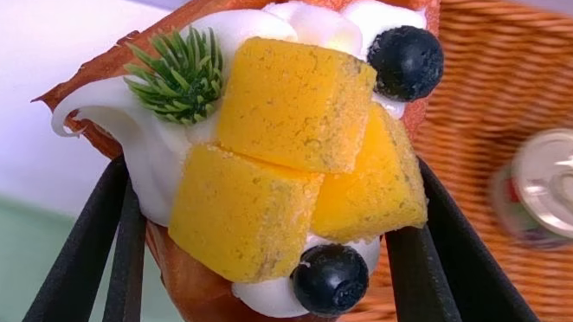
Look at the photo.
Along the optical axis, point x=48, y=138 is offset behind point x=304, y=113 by 24.2 centimeters.
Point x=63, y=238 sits 30.8 centimeters from the camera.
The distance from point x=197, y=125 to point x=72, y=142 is 25.9 centimeters.
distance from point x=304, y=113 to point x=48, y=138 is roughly 28.5 centimeters
